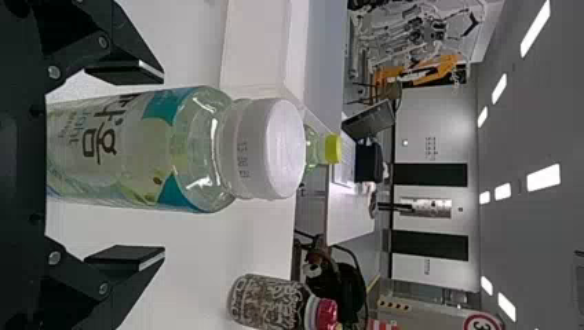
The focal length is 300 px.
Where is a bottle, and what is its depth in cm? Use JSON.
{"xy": [181, 149], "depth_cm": 11.0}
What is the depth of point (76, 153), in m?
0.125
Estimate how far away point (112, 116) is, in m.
0.122
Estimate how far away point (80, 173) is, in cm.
12.7
